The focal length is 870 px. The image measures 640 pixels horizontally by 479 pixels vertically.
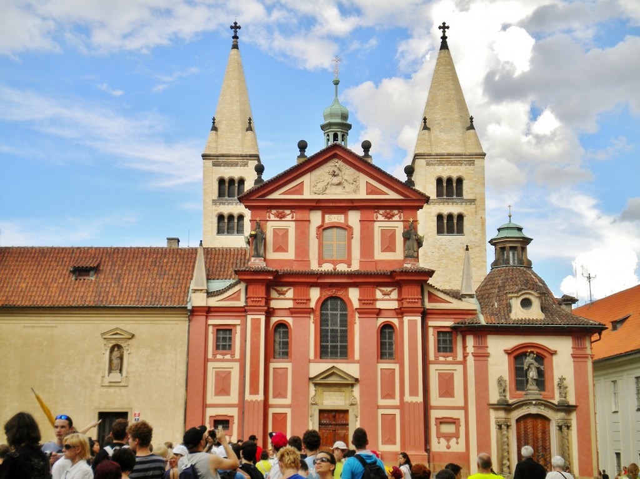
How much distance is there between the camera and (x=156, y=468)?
10289 mm

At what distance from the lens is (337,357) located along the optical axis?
3800cm

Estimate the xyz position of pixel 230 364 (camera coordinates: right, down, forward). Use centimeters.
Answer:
(-391, 543, 3794)

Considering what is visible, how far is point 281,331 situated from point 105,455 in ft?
90.1

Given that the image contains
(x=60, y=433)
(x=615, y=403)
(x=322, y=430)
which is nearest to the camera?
(x=60, y=433)

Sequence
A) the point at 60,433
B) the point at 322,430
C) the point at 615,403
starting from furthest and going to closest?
the point at 615,403, the point at 322,430, the point at 60,433

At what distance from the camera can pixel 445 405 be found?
124ft

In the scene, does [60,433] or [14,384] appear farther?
[14,384]

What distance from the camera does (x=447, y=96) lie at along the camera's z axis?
67625mm

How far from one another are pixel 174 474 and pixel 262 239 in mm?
27723

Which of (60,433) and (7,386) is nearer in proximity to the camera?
(60,433)

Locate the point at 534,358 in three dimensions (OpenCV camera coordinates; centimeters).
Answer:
(934, 520, 3800)

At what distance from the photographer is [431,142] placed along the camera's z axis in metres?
66.8

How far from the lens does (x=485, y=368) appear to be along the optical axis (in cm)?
3781

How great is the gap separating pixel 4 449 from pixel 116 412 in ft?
91.4

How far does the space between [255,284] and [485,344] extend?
10.4m

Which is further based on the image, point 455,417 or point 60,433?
point 455,417

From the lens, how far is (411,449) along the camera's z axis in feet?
120

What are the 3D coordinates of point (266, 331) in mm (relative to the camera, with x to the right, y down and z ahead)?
(-2334, 4027, 38031)

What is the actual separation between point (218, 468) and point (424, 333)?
2864cm

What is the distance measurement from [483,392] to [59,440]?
1107 inches

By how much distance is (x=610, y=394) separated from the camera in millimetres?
45094

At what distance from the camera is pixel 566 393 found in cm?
3762
